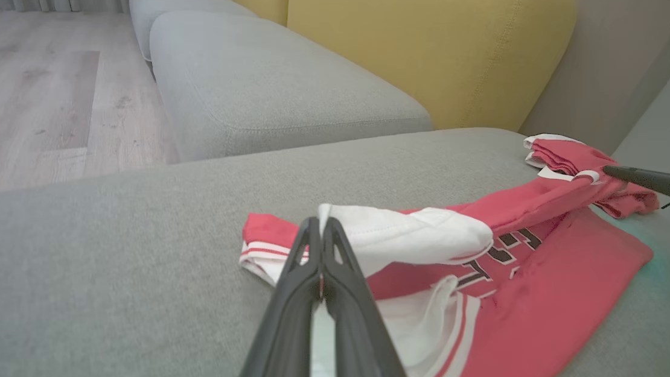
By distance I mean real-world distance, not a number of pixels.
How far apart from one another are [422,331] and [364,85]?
0.650 m

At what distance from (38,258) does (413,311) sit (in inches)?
10.13

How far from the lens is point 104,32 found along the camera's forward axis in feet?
6.746

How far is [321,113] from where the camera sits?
579mm

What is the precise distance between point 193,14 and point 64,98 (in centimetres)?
65.5

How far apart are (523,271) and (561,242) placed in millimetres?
77

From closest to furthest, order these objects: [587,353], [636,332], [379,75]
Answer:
[587,353] < [636,332] < [379,75]

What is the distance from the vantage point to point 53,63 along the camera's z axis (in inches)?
56.05

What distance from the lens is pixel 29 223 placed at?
0.689ft

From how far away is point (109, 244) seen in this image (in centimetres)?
20.5

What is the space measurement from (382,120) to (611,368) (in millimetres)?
527

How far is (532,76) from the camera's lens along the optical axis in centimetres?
75.8

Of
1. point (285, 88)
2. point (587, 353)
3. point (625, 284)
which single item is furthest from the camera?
point (285, 88)

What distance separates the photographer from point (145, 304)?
6.78 inches

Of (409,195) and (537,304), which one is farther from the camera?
(409,195)

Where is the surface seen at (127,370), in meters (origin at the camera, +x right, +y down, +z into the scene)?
(-0.110, 0.097, 0.142)

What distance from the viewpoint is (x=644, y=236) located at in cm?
35.2

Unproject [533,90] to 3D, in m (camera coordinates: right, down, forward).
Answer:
(0.517, -0.257, 0.795)

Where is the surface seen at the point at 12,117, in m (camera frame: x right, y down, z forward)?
(-1.158, -0.259, 0.961)

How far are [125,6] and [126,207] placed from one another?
11.333 feet

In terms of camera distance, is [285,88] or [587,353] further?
[285,88]

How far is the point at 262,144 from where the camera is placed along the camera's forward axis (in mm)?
508
